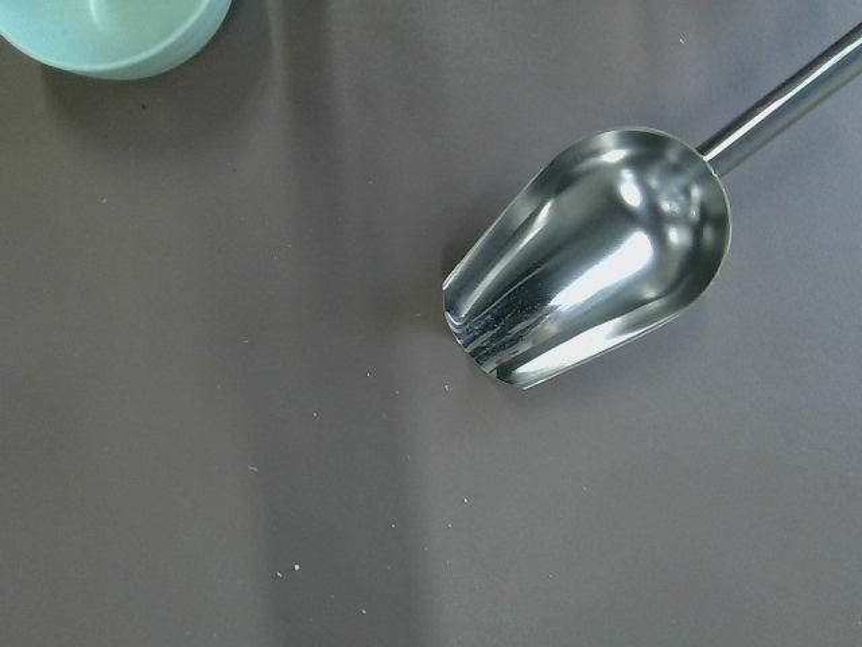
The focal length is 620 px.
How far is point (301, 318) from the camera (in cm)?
35.0
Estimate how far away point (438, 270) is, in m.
0.345
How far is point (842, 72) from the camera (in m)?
0.279
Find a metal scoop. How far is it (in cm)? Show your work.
Pixel: (593, 258)
Opposite edges: (633, 129), (708, 287)
Size in pixels = √((708 − 633)² + (287 − 129)²) = 175 px
Real size ≈ 8.3 cm
Distance = focal length × real size ÷ size in pixels = 620 × 8.3 ÷ 175 = 29.4 cm
